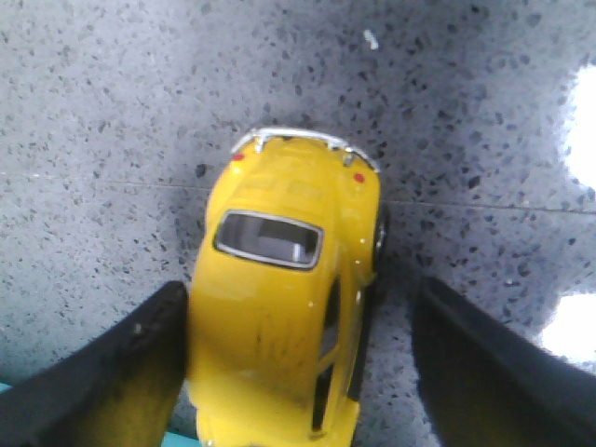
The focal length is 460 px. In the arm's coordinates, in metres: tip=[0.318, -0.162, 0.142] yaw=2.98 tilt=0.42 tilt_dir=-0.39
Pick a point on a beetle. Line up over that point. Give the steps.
Beetle: pixel (280, 307)
Where the gripper would land: (297, 335)
Offset right in the picture ≈ 0.003 m
Offset up in the picture ≈ 0.016 m
Picture right, in the arm's axes = (cos(yaw), sin(yaw)) = (cos(2.98), sin(2.98)) = (-0.987, 0.161)
Picture up, in the arm's axes = (-sin(yaw), cos(yaw)) = (-0.161, -0.987)
Move = offset right × picture right + offset up × picture up = 0.003 × (-0.987, 0.161) + 0.016 × (-0.161, -0.987) = (-0.006, -0.015) m
New position = tip + move = (0.318, -0.162) + (-0.006, -0.015) = (0.312, -0.177) m
Length of the move = √((-0.006)² + (-0.015)²) = 0.016 m
Lined up before moving (within 0.02 m)? 0.016 < 0.02, so yes
